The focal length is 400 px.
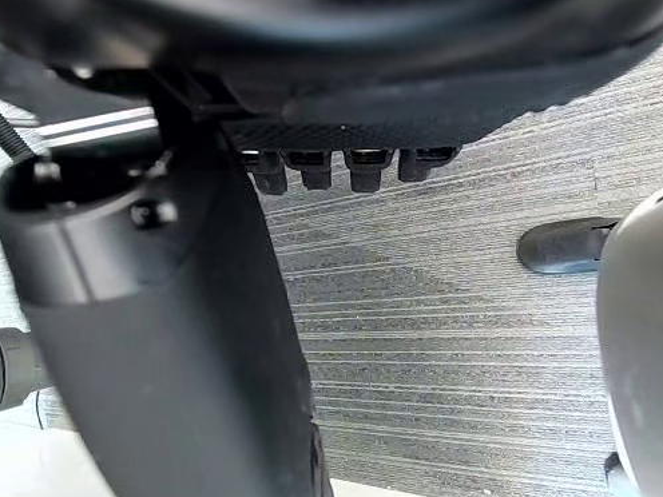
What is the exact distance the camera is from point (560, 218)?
1.789ft

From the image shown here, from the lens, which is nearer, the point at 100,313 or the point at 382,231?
the point at 100,313

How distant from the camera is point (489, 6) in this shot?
0.147 ft

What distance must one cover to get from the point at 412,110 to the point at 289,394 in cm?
5.2

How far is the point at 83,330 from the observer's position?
0.153ft

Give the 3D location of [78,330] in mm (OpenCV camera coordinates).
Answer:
(-29, 9, 47)

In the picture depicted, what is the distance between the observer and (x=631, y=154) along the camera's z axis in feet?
1.679

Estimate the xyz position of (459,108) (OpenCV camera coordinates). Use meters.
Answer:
(0.019, -0.021, 0.061)

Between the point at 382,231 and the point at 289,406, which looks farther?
the point at 382,231

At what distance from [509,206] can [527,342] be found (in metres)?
0.193

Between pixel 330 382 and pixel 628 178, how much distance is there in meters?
0.531

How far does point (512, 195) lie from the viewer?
22.55 inches

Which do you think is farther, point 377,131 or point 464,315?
point 464,315

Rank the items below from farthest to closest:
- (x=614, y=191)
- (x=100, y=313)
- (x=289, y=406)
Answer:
(x=614, y=191), (x=289, y=406), (x=100, y=313)

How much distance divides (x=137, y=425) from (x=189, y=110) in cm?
4.4

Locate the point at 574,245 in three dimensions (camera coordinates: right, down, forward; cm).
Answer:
(28.9, -0.4, 48.1)

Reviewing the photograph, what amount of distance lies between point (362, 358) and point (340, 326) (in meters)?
0.066

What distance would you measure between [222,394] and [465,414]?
0.627 meters

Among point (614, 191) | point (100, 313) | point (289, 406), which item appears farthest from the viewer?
point (614, 191)

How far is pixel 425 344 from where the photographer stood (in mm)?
626

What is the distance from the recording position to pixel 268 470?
0.212ft

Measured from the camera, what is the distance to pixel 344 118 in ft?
0.213

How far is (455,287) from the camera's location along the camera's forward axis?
0.606 m
